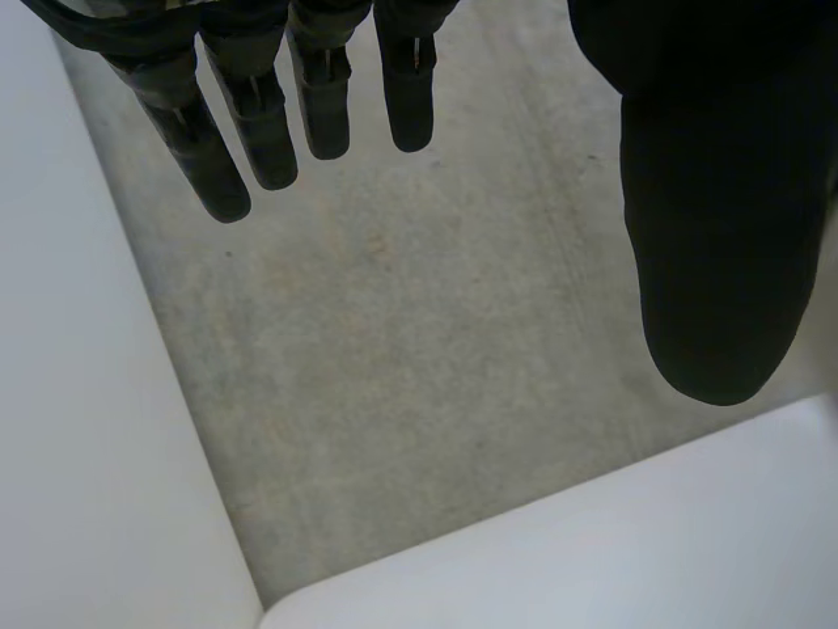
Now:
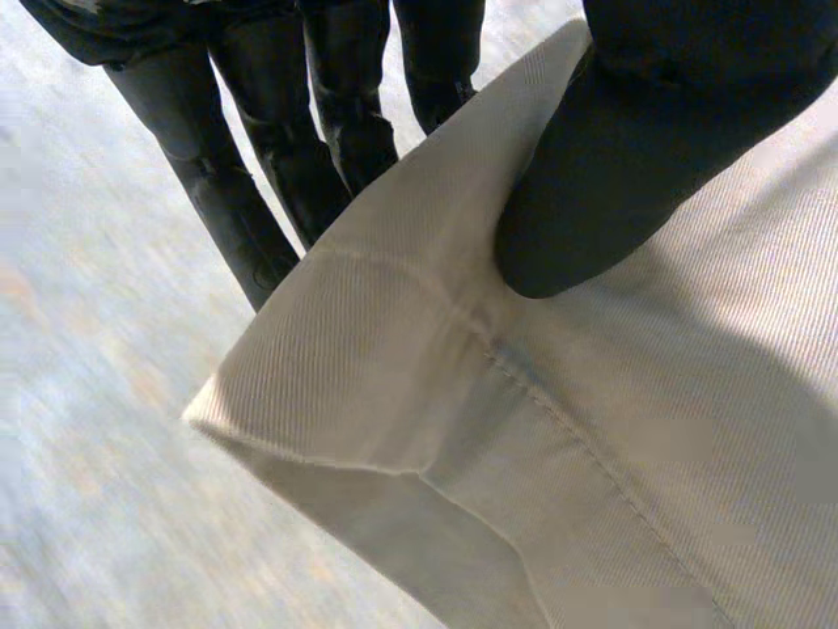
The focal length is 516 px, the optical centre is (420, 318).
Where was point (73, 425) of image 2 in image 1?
[281, 250]
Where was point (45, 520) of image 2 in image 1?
[251, 305]
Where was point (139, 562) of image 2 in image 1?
[300, 351]
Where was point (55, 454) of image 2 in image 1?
[266, 265]
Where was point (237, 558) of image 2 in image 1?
[360, 370]
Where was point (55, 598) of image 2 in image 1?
[248, 353]
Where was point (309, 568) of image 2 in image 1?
[403, 393]
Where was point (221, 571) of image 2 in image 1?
[348, 375]
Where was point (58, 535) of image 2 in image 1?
[257, 316]
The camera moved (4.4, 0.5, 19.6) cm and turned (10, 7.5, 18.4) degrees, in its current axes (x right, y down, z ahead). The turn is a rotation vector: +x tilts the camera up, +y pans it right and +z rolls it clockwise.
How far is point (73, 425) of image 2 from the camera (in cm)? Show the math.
Match in image 1: (281, 250)
Lens distortion: small
Without the rotation = (281, 250) rotated by (-10, -7.5, -18.4) degrees = (206, 399)
Parallax in x = 206 - 73 = 133 px
Pixels from centre = 206 - 420 = -214 px
Depth = (focal length × move right - pixels from centre × move ahead) / parallax = (516 × 4.4 - (-214) × 19.6) / 133 = (2270.4 - (-4194.4)) / 133 = 6464.8 / 133 = 48.6 cm
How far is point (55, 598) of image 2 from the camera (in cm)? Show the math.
Match in image 1: (248, 353)
Lens distortion: small
Without the rotation = (248, 353) rotated by (-10, -7.5, -18.4) degrees = (199, 518)
Parallax in x = 199 - 55 = 144 px
Pixels from centre = 199 - 420 = -221 px
Depth = (focal length × move right - pixels from centre × move ahead) / parallax = (516 × 4.4 - (-221) × 19.6) / 144 = (2270.4 - (-4331.6)) / 144 = 6602 / 144 = 45.8 cm
